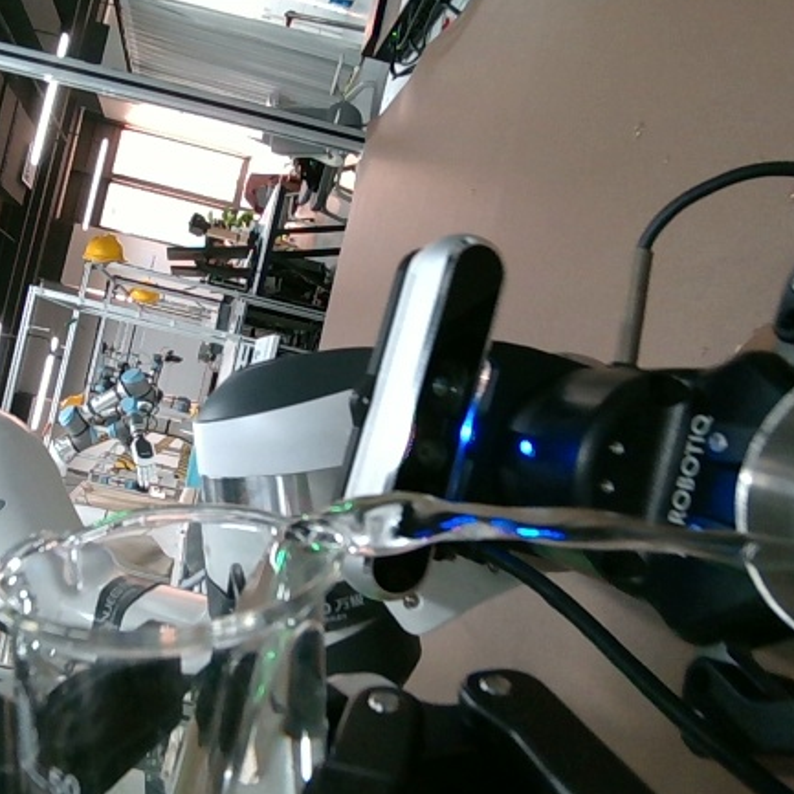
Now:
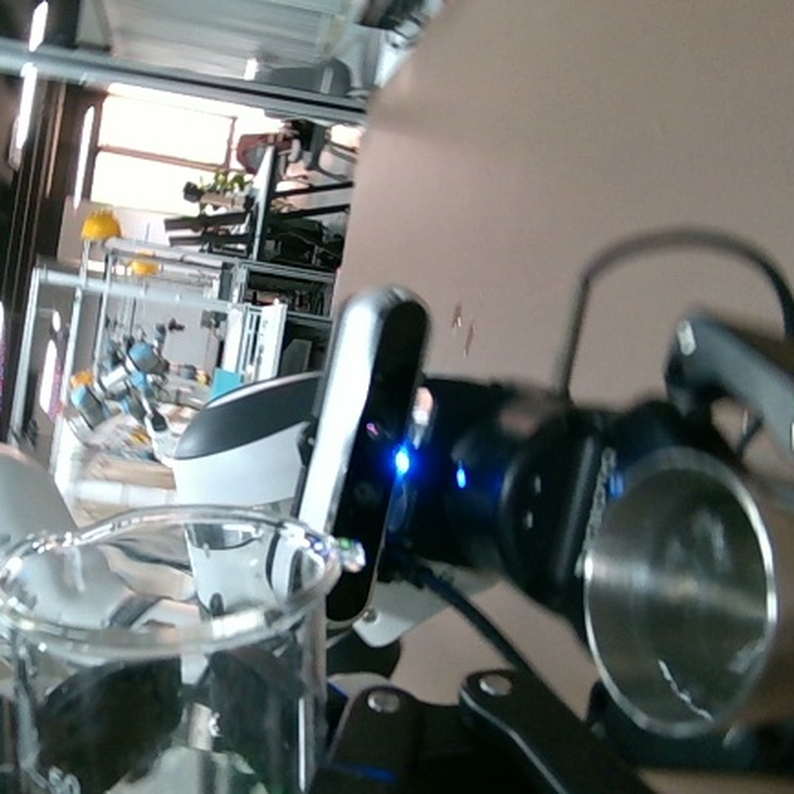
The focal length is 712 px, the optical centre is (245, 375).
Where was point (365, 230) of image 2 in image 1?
[356, 256]
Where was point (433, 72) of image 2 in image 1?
[429, 96]
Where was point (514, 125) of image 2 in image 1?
[501, 140]
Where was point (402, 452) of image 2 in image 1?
moved
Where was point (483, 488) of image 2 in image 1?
moved
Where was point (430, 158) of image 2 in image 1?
[420, 180]
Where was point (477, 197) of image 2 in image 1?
[462, 213]
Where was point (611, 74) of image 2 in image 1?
[596, 80]
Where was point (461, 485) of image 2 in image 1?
moved
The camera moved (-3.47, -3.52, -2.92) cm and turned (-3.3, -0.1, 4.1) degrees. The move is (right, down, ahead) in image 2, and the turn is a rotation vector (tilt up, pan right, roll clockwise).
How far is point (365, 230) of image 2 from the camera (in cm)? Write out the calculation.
In image 1: (356, 256)
Lens distortion: small
Corrected for the turn = (356, 256) rotated by (3.3, 0.1, -4.1) degrees = (348, 206)
Disparity in y = 206 - 230 = -24 px
Pixels from centre = 206 - 375 = -169 px
Depth = (focal length · move down - pixels from centre · move ahead) / disparity = (712 · (-3.52) - (-169) · (-2.92)) / (-24) = (-2506.24 - 493.48) / (-24) = -2999.72 / (-24) = 125.0 cm
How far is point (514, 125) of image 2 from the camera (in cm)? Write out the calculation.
In image 1: (501, 140)
Lens distortion: small
Corrected for the turn = (501, 140) rotated by (3.3, 0.1, -4.1) degrees = (489, 75)
Disparity in y = 75 - 125 = -50 px
Pixels from centre = 75 - 375 = -300 px
Depth = (focal length · move down - pixels from centre · move ahead) / disparity = (712 · (-3.52) - (-300) · (-2.92)) / (-50) = (-2506.24 - 876) / (-50) = -3382.24 / (-50) = 67.6 cm
